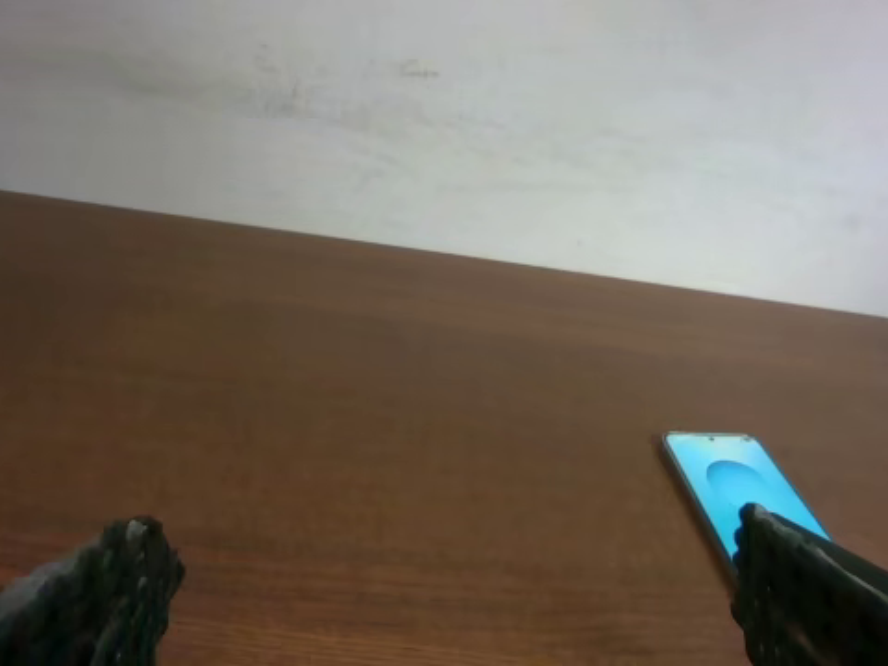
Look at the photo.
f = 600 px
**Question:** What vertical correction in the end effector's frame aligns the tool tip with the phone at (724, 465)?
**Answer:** 17.0 cm down

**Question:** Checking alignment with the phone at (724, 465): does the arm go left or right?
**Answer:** Right

